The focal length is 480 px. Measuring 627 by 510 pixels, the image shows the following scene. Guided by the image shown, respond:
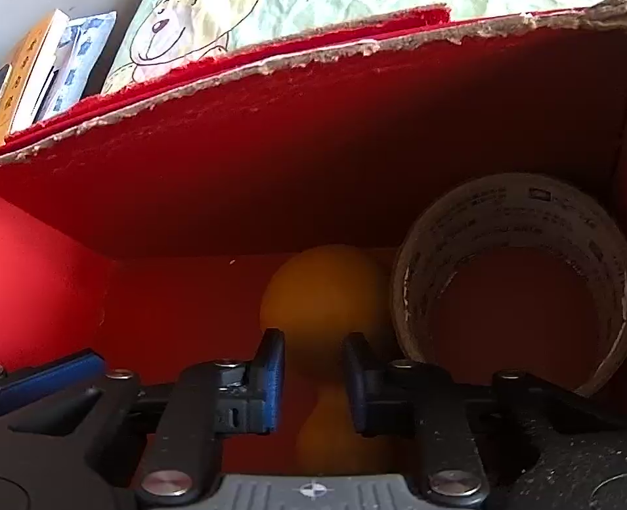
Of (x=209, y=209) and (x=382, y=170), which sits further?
(x=209, y=209)

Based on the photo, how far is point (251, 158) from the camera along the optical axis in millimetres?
166

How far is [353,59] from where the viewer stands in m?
0.115

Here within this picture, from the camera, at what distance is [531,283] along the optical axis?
191 mm

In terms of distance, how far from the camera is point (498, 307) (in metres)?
0.194

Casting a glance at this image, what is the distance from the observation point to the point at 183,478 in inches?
2.32

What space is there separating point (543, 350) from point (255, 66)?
15.1 centimetres

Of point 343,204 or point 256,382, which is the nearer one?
point 256,382

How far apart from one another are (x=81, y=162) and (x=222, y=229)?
76mm

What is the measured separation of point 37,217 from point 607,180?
0.909 ft

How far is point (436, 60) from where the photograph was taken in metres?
0.112

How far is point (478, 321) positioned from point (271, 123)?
0.384 ft

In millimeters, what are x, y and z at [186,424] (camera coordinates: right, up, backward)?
(-20, -27, -73)

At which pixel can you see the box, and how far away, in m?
(248,142), 0.157 m

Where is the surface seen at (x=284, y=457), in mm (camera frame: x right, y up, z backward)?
(-13, -92, -211)

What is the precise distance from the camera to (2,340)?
22.1cm

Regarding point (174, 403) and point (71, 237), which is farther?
point (71, 237)

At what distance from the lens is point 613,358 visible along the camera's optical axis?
0.121m
